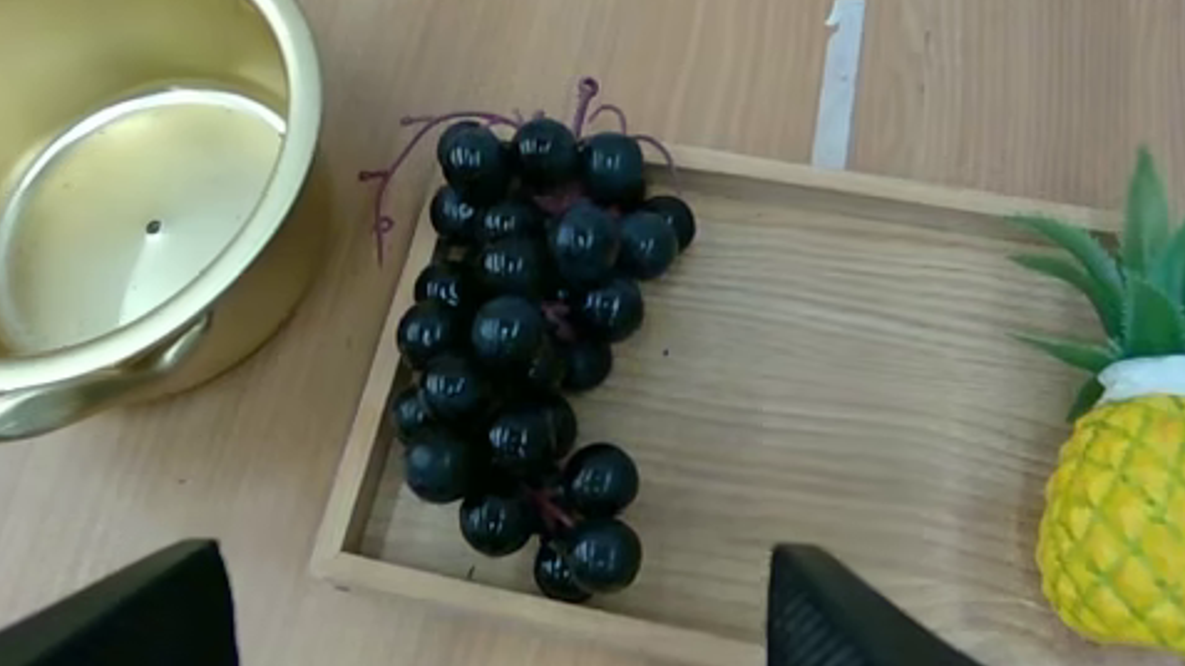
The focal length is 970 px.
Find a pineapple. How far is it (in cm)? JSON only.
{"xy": [1166, 538], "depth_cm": 22.5}
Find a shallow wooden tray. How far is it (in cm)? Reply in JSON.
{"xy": [826, 386], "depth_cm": 30.4}
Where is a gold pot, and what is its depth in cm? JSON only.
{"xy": [68, 202], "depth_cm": 35.5}
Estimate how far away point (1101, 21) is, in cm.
35.8
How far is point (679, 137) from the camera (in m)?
0.353
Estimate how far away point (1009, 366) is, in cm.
30.2
